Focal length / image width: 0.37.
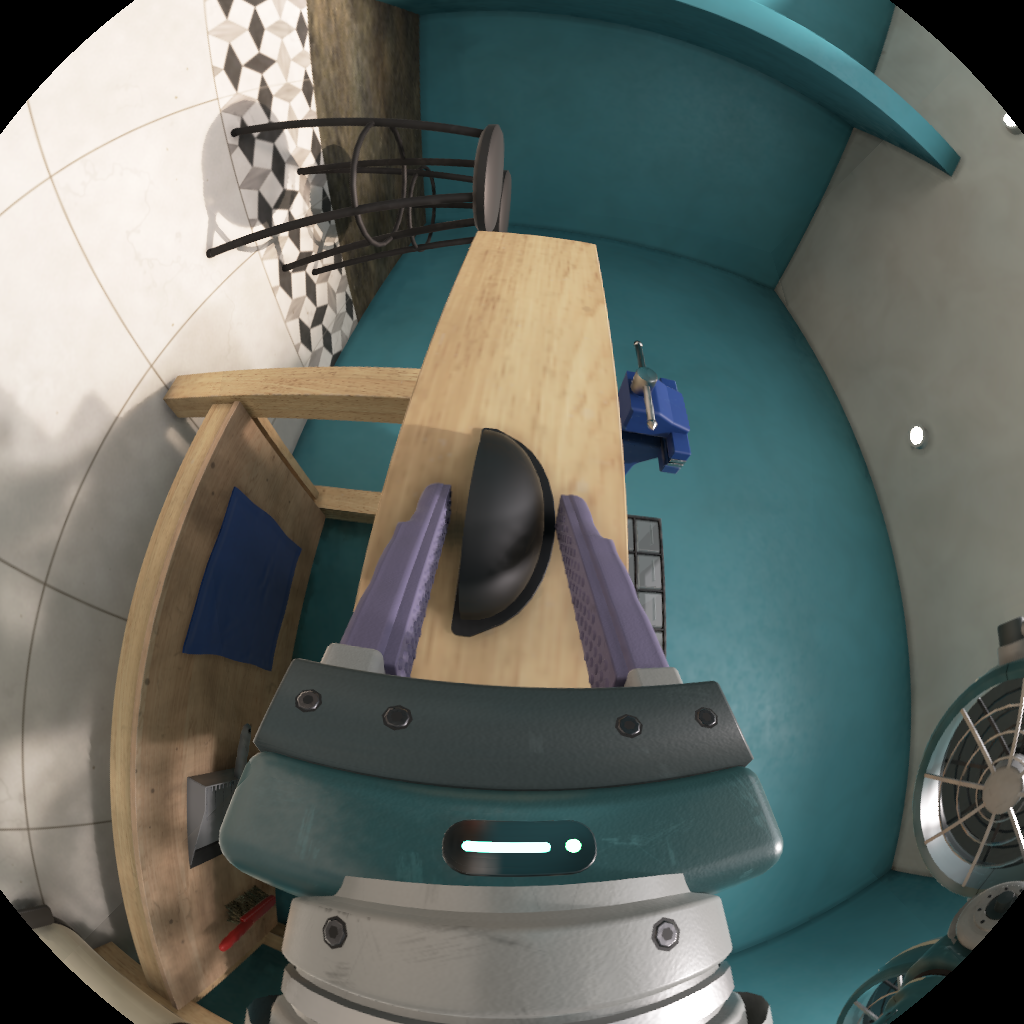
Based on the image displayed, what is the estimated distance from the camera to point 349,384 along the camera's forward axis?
22.65 inches

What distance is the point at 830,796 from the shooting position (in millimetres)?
732

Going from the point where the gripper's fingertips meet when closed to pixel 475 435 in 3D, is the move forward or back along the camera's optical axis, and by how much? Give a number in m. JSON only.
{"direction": "forward", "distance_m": 0.025}

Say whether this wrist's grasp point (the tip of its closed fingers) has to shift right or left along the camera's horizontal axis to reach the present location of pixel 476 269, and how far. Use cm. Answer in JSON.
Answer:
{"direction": "left", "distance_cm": 2.6}

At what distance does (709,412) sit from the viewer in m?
1.39

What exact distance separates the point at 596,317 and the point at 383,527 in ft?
0.68

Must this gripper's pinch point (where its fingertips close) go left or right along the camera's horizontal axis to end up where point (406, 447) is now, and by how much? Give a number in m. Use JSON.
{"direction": "left", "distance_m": 0.050}

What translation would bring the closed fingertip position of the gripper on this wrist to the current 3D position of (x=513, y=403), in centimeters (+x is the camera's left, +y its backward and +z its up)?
(-0.4, -3.6, 5.7)

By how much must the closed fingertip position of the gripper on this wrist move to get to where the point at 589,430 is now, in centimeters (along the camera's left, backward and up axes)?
(-4.5, -3.1, 4.1)

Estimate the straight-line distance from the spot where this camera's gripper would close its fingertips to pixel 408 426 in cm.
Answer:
7.1

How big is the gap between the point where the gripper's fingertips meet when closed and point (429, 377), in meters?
0.10

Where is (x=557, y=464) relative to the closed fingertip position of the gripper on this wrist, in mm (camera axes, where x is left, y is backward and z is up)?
(-26, -20, 21)

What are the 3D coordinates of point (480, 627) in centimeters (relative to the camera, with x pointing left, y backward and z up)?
(1.3, -15.0, -4.7)

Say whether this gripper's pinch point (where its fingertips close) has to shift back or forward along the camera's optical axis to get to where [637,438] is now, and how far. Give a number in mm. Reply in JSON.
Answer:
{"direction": "forward", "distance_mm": 350}

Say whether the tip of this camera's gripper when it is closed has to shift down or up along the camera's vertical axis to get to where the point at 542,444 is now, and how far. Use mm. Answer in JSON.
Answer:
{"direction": "up", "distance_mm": 32}

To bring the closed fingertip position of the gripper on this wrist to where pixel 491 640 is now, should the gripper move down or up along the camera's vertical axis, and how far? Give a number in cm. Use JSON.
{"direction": "down", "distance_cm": 5.5}

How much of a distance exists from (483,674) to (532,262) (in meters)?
0.31

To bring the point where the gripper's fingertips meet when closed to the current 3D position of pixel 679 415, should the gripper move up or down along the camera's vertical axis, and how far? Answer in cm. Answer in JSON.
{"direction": "up", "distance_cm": 13.0}

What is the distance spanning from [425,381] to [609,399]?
0.351 feet

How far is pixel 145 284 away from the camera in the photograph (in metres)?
0.41
